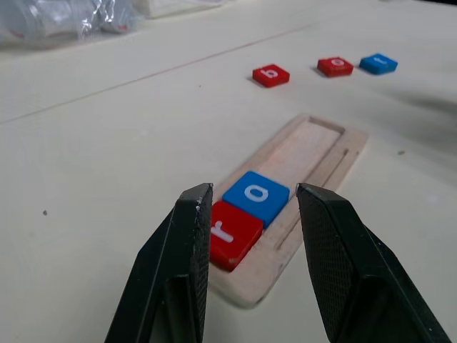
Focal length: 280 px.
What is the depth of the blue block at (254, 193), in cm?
17.2
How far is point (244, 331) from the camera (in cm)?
11.8
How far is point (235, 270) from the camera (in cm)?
14.0
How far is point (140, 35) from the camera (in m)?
0.418
